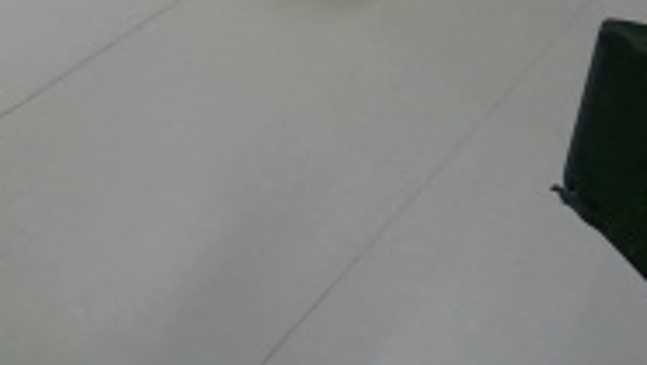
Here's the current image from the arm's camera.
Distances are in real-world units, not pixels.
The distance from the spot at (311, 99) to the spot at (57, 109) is 7 cm.
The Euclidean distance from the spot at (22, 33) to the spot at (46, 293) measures 8 cm.
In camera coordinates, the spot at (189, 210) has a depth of 18 cm.
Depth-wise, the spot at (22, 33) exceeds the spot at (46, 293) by 4 cm.
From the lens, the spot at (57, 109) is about 19 cm away.
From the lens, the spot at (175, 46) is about 21 cm away.
